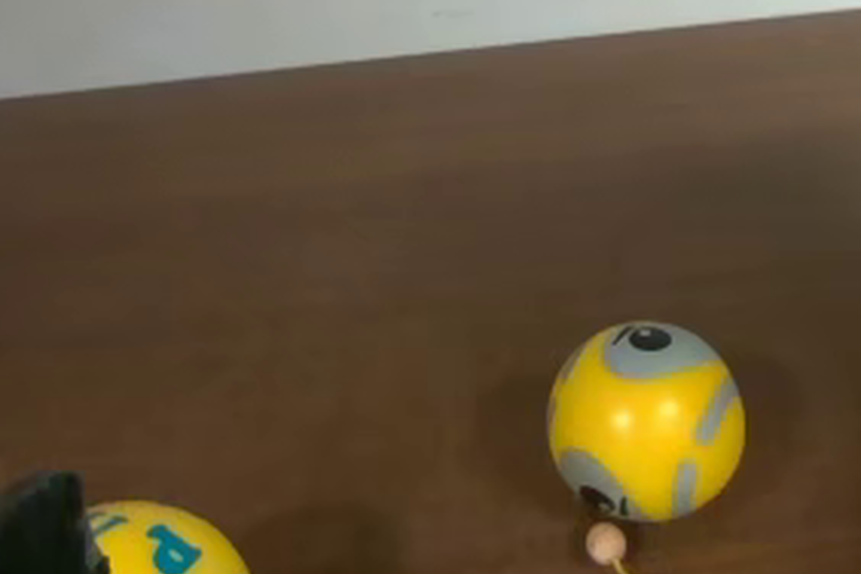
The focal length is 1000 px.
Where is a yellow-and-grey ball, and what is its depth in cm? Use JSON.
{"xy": [645, 407], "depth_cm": 26.8}
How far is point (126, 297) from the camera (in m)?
0.426
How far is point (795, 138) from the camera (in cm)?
49.2
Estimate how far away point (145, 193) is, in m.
0.502
